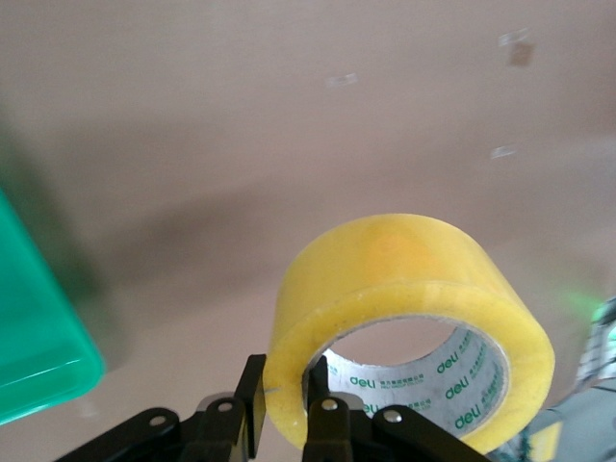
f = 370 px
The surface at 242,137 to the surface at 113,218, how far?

5.7 inches

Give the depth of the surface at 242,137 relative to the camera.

14.2 inches

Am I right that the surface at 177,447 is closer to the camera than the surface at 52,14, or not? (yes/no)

Yes

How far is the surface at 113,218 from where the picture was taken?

13.8 inches

